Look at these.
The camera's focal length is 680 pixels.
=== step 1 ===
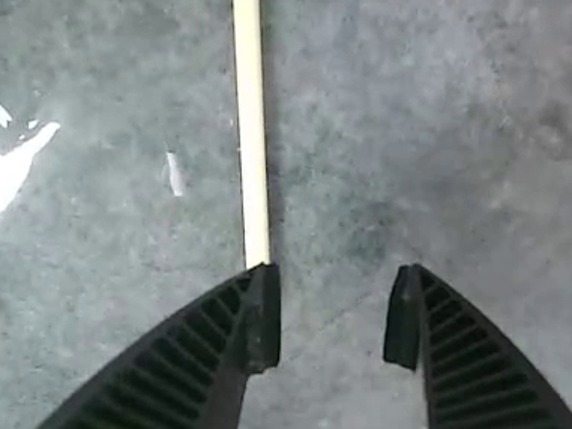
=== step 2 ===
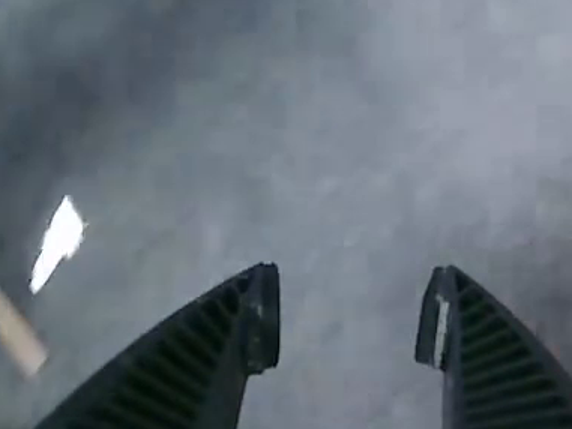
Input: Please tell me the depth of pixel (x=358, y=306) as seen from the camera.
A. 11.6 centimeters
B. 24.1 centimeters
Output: B
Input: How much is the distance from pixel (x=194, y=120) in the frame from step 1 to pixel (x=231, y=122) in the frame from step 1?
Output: 0.8 centimeters
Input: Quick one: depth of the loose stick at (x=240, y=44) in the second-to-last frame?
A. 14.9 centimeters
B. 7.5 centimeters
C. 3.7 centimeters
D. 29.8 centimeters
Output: A
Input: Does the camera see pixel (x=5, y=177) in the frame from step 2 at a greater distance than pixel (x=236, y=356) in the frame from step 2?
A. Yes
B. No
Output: A
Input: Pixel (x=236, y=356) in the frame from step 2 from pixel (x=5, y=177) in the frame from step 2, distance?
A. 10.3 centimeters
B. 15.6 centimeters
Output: B
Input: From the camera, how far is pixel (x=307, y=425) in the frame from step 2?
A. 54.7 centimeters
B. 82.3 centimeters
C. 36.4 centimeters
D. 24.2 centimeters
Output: D
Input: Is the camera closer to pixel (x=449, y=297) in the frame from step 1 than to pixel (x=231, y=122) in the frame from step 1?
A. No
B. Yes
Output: B
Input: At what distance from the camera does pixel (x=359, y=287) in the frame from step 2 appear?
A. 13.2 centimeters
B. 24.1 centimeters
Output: B
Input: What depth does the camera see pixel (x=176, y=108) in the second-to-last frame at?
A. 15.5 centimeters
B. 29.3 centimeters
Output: A
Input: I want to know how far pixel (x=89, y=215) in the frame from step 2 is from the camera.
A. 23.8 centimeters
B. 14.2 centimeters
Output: A
